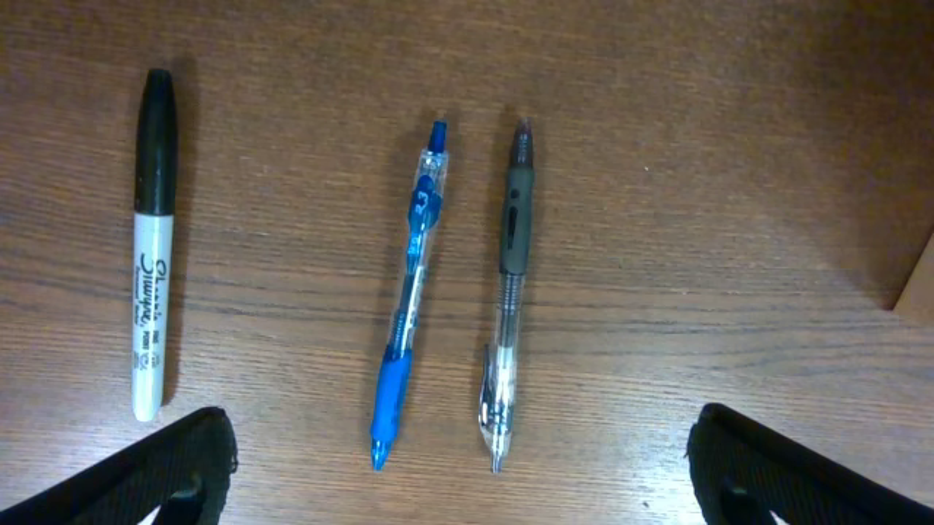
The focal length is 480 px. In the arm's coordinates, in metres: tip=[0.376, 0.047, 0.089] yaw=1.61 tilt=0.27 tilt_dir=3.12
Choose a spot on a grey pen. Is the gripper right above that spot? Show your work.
Grey pen: pixel (501, 362)
Going straight down, the gripper lands at: (462, 300)
Error right in the image ≈ 0.016 m
Error up in the image ≈ -0.024 m
Image right, in the arm's axes = (cos(yaw), sin(yaw)) = (cos(1.61), sin(1.61)) = (-0.039, 0.999)
Image up, in the arm's axes = (-sin(yaw), cos(yaw)) = (-0.999, -0.039)
Move = error right * image right + error up * image up = 0.016 * (-0.039, 0.999) + (-0.024) * (-0.999, -0.039) = (0.023, 0.017) m
Goal = tip + move = (0.376, 0.047) + (0.023, 0.017) = (0.399, 0.064) m
Length of the move = sqrt(0.023^2 + 0.017^2) = 0.029 m
Lined up (within 0.02 m)? 0.029 >= 0.02, so no
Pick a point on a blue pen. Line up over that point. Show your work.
Blue pen: pixel (432, 161)
Going straight down, the gripper lands at: (462, 300)
Error right in the image ≈ -0.011 m
Error up in the image ≈ 0.054 m
Image right, in the arm's axes = (cos(yaw), sin(yaw)) = (cos(1.61), sin(1.61)) = (-0.039, 0.999)
Image up, in the arm's axes = (-sin(yaw), cos(yaw)) = (-0.999, -0.039)
Move = error right * image right + error up * image up = -0.011 * (-0.039, 0.999) + 0.054 * (-0.999, -0.039) = (-0.054, -0.013) m
Goal = tip + move = (0.376, 0.047) + (-0.054, -0.013) = (0.322, 0.034) m
Length of the move = sqrt((-0.054)^2 + (-0.013)^2) = 0.056 m
Already lined up (within 0.02 m)? 0.056 >= 0.02, so no
